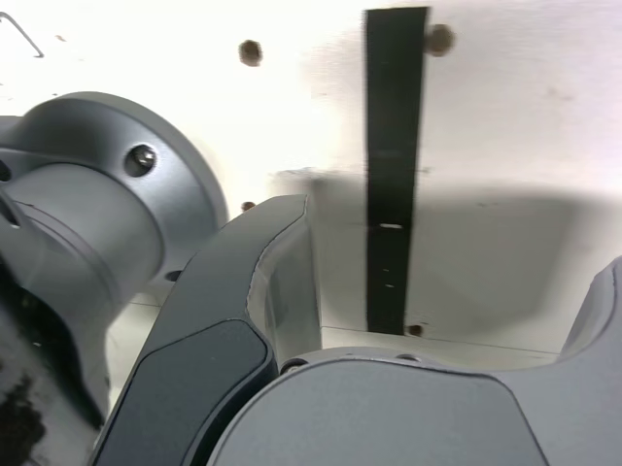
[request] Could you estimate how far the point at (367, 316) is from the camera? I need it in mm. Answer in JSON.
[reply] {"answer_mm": 197}
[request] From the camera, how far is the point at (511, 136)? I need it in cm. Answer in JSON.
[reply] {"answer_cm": 13.2}
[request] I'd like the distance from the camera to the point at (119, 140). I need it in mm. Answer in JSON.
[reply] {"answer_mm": 149}
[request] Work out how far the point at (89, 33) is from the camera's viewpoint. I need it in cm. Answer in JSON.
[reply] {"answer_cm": 14.3}
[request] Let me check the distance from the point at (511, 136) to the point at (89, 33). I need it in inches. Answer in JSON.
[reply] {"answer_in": 6.3}
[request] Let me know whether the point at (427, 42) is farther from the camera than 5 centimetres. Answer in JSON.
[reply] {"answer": true}
